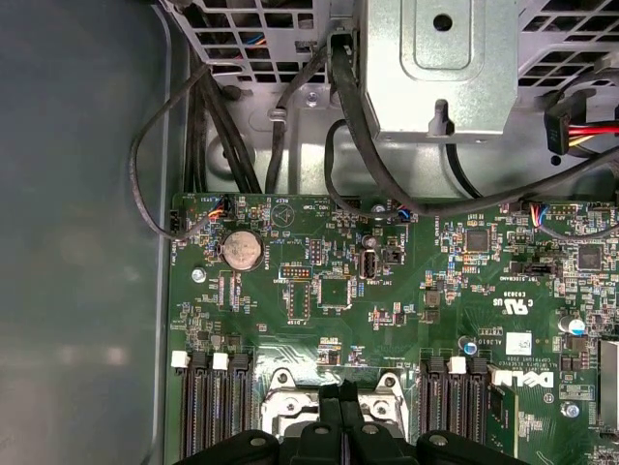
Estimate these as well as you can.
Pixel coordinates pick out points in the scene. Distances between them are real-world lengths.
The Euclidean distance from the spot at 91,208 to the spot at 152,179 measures 0.050 meters.
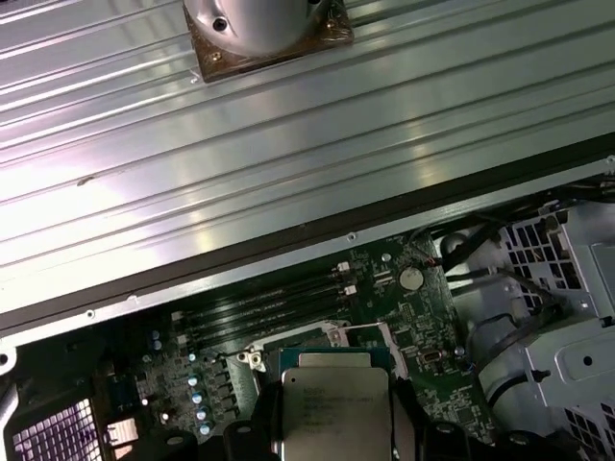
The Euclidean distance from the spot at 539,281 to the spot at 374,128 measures 0.201 meters.
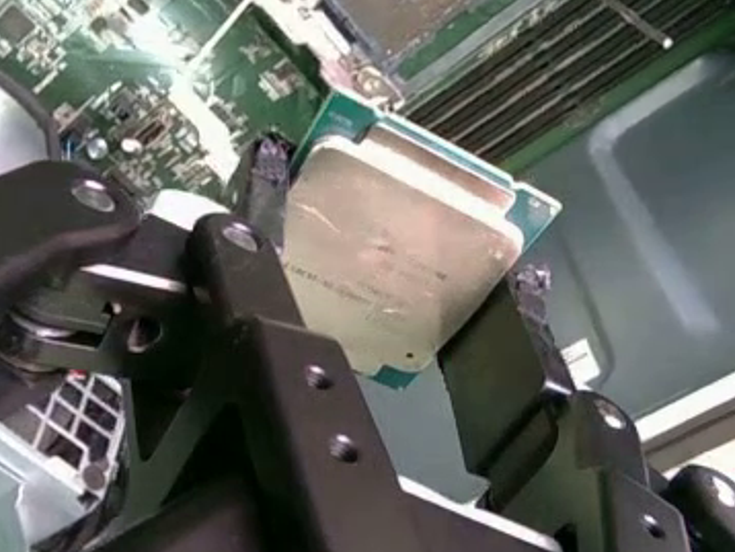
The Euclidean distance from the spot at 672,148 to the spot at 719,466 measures 0.222 meters.
